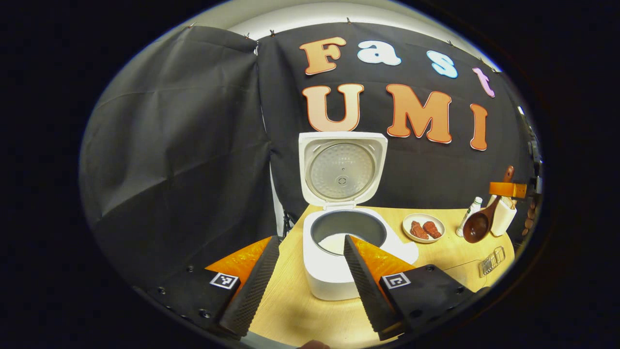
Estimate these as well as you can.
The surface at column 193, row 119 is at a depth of 0.455 m.
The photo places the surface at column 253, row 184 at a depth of 0.886 m.
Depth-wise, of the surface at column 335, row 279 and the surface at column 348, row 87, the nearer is the surface at column 335, row 279.
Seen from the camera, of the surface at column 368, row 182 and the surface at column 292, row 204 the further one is the surface at column 292, row 204.
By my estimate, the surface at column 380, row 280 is 0.063 m from the camera.
